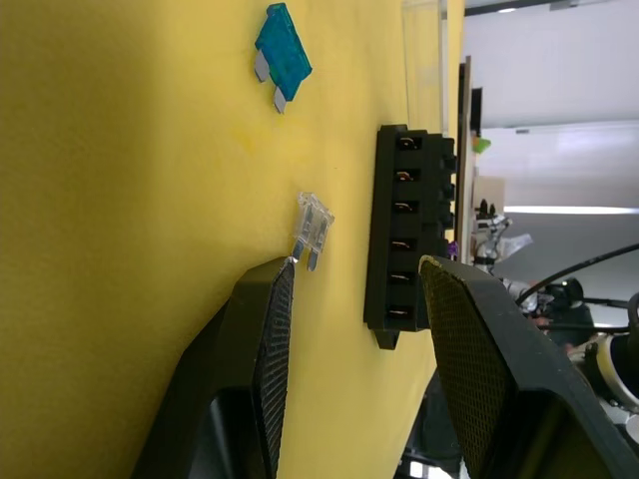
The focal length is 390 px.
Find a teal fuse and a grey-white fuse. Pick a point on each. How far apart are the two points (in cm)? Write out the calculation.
Teal fuse: at (281, 49), depth ≈ 9.6 cm
Grey-white fuse: at (311, 228), depth ≈ 11.6 cm
Gap across the image ≈ 4.4 cm
Depth gap = 11.6 - 9.6 = 2.0 cm
Straight-line distance = √(gap across the image² + depth gap²) = √(4.4² + 2.0²) = 4.8 cm
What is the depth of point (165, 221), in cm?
6.6
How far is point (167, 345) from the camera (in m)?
0.067
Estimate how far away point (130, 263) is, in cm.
6.0
